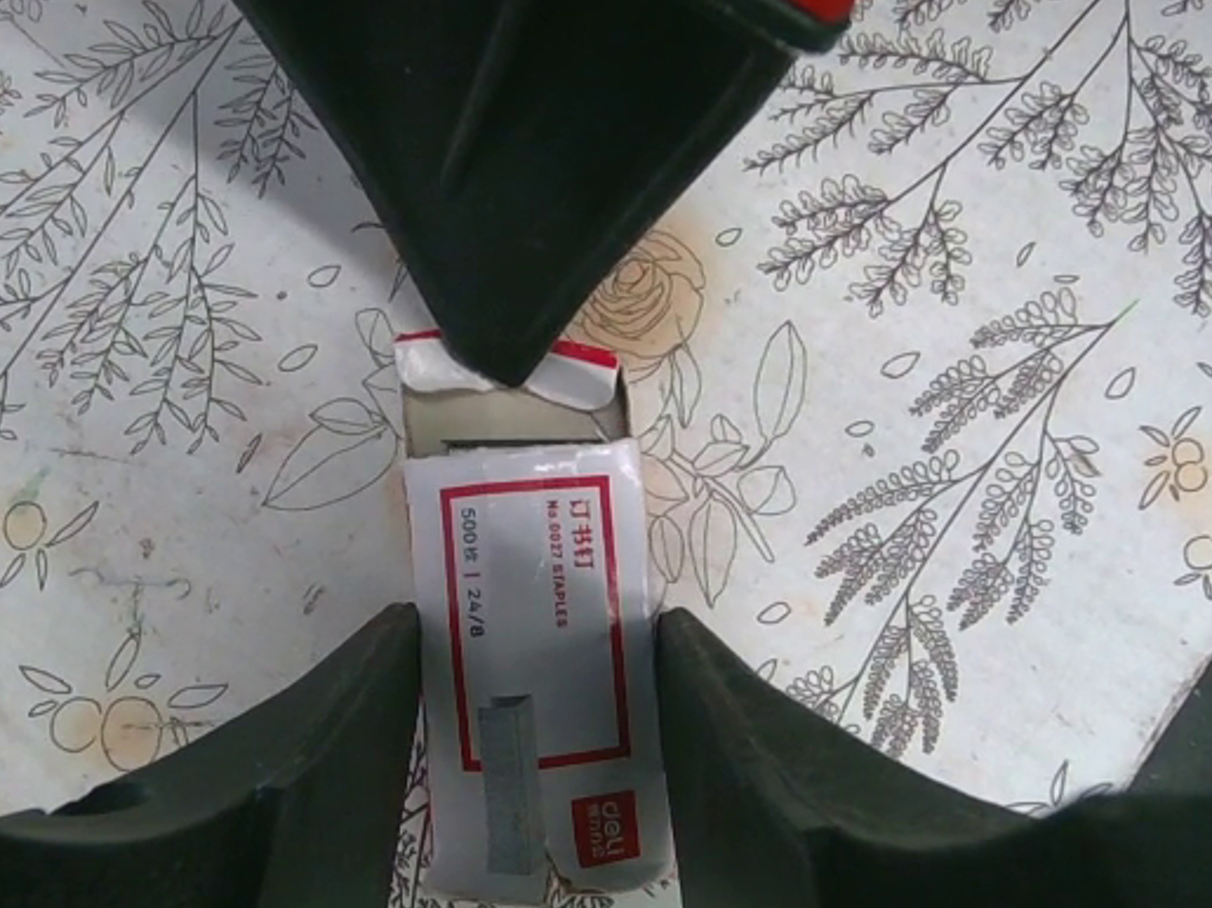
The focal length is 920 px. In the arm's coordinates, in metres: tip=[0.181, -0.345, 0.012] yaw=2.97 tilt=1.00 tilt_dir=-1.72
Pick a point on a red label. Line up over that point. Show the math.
Red label: at (608, 840)
Spot straight below the gripper: (535, 627)
Error right in the picture ≈ 0.012 m
Error up in the picture ≈ -0.031 m
Picture right, in the arm's axes = (cos(yaw), sin(yaw)) = (cos(2.97), sin(2.97)) = (-0.985, 0.171)
Picture up, in the arm's axes = (-sin(yaw), cos(yaw)) = (-0.171, -0.985)
Move = error right · picture right + error up · picture up = 0.012 · (-0.985, 0.171) + (-0.031) · (-0.171, -0.985) = (-0.007, 0.033) m
New position = tip + move = (0.181, -0.345) + (-0.007, 0.033) = (0.174, -0.312) m
Length of the move = √((-0.007)² + 0.033²) = 0.034 m
Lined up before moving (within 0.02 m)? 0.034 ≥ 0.02, so no
